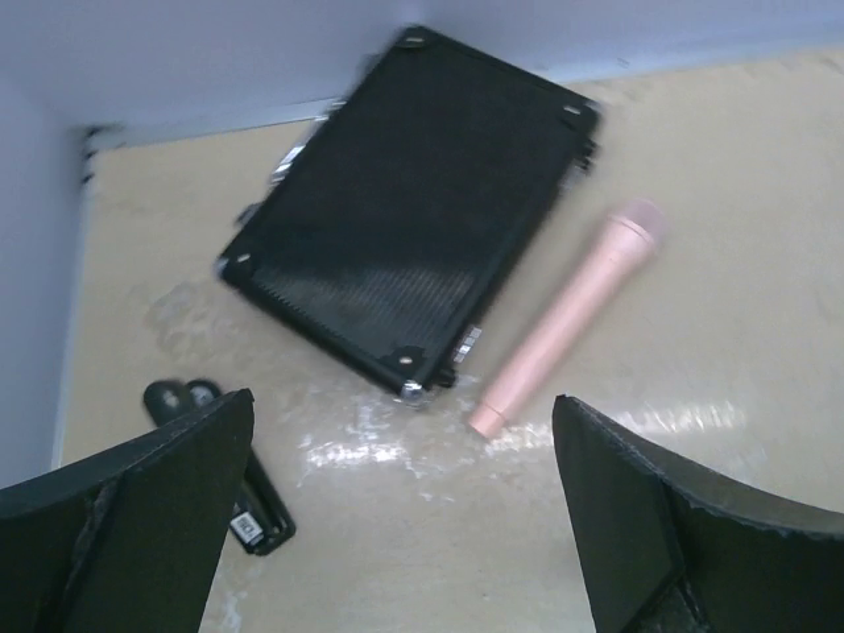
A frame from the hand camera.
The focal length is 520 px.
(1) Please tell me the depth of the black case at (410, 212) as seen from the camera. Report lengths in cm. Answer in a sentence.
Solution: Measured from the camera, the black case at (410, 212) is 41.1 centimeters away.
